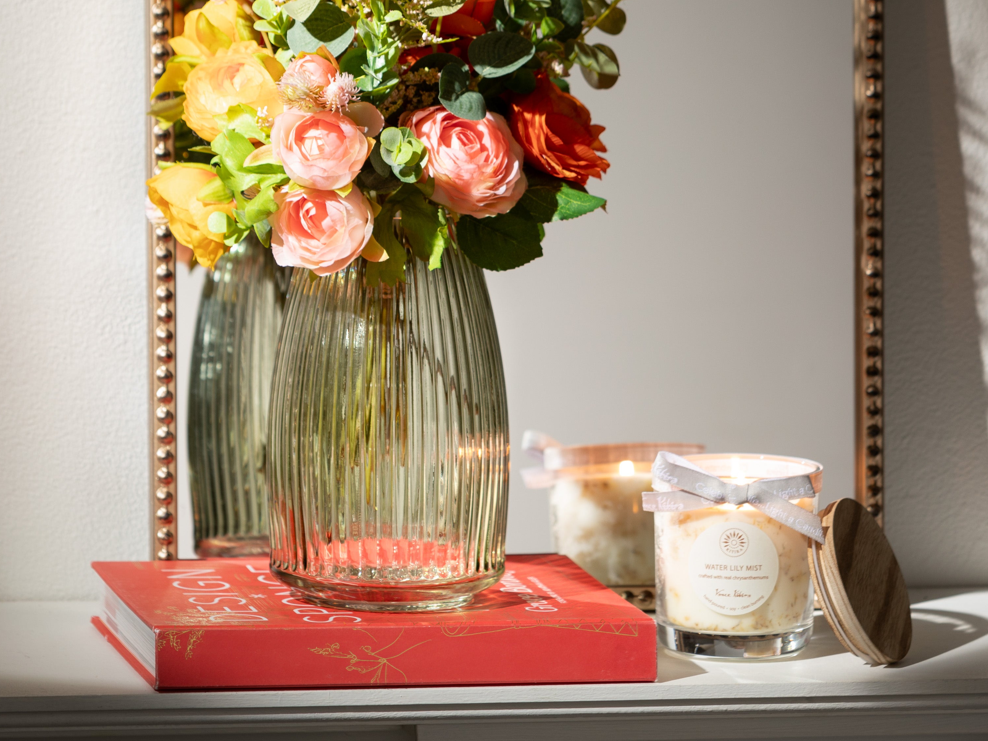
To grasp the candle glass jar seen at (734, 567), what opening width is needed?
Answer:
Probably around 8.1 cm.
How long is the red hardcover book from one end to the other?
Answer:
27.8 cm.
